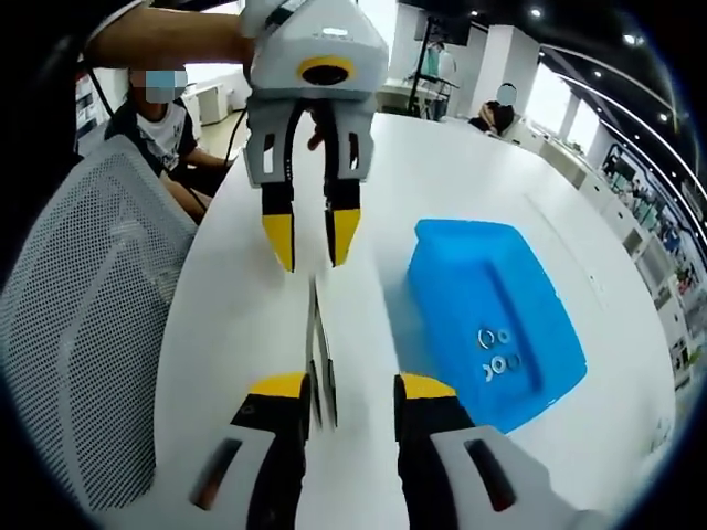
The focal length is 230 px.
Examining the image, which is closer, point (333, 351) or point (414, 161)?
point (333, 351)

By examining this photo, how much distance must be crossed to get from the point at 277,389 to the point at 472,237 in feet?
0.66

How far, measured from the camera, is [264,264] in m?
0.21

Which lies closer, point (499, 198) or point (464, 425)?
point (464, 425)

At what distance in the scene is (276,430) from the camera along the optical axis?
0.06 m

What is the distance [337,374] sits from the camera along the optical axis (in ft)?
0.50

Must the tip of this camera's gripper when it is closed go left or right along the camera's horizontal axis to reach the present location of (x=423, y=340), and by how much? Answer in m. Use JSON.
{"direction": "right", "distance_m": 0.049}

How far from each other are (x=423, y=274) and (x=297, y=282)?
105 mm

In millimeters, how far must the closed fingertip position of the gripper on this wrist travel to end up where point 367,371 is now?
31

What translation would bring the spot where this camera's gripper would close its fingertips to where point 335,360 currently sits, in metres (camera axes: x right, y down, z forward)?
(-0.019, 0.003, 0.032)

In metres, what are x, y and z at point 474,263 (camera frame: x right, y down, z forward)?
(0.126, -0.007, 0.226)

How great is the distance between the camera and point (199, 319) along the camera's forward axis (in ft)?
0.53

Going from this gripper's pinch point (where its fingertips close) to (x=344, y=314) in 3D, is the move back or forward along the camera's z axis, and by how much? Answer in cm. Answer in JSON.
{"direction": "forward", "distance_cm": 5.7}

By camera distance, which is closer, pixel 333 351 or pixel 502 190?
pixel 333 351

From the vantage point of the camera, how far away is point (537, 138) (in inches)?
78.78

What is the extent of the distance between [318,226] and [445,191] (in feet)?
0.69

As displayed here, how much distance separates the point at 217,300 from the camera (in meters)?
0.17

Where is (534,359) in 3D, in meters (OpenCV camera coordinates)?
(0.165, 0.083, 0.159)

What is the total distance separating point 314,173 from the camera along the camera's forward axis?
1.044ft

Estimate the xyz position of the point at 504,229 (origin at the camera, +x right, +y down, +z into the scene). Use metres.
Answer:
(0.149, -0.041, 0.200)

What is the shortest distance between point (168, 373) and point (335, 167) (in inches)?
8.03

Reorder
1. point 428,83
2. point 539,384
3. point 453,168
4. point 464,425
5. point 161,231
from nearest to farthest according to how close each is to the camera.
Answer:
point 464,425 → point 539,384 → point 161,231 → point 453,168 → point 428,83

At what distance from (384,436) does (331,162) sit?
0.19 metres

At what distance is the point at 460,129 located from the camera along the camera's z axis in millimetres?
658

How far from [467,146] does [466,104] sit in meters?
4.23

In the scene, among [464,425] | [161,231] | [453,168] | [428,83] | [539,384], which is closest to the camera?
[464,425]

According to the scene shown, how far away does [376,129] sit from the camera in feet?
1.63
